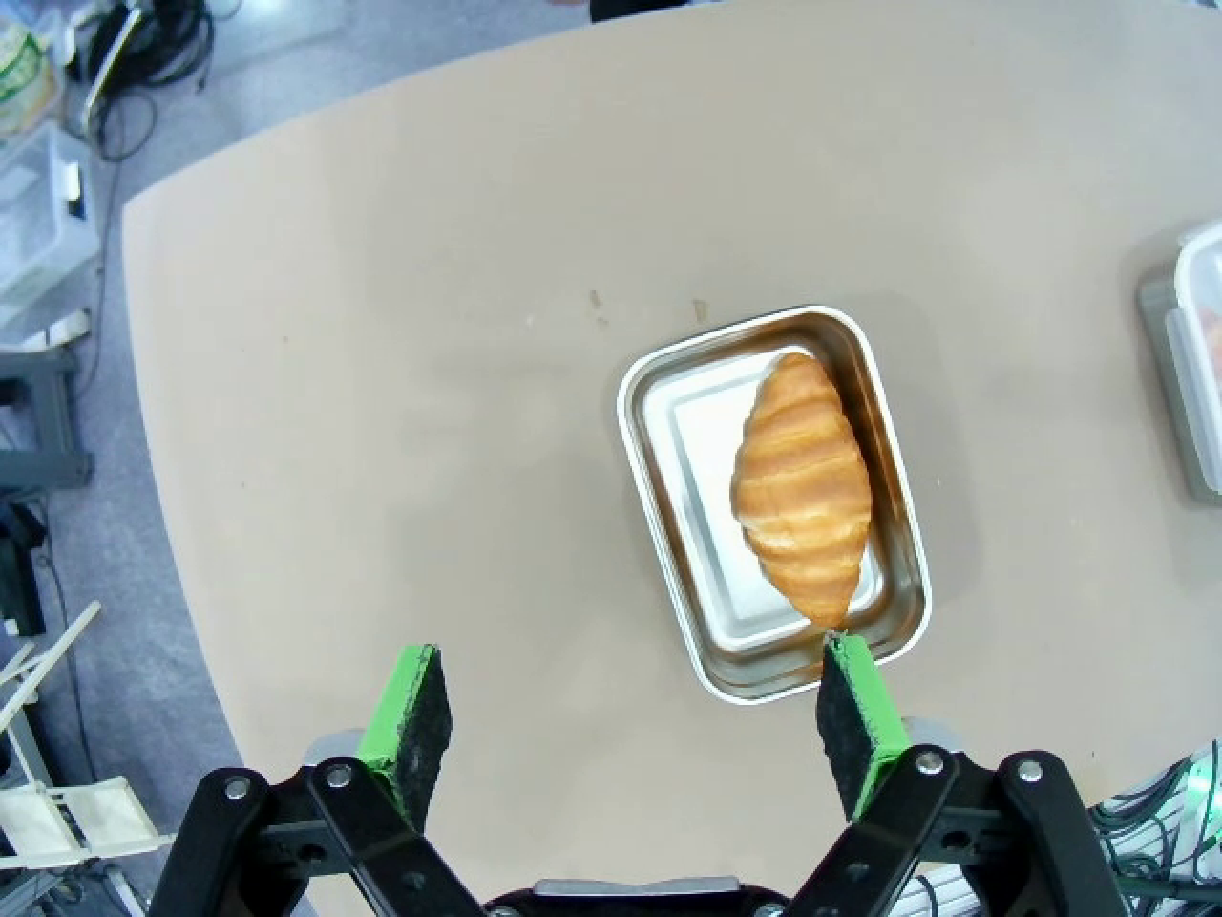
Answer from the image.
Can the hand, opened 14 centimeters, get around the bread at x=799, y=491? yep
Estimate the distance from the camera to the bread at x=799, y=491. Use cm. Answer in a sentence. The bread at x=799, y=491 lies at roughly 33.1 centimeters from the camera.
How long is the bread at x=799, y=491, in cm? Answer in a sentence. Tip to tip, the bread at x=799, y=491 measures about 11.6 centimeters.
Estimate the camera's range to the container at x=690, y=392. Use cm. Answer in a sentence. Relative to the camera, the container at x=690, y=392 sits at a depth of 36.8 centimeters.
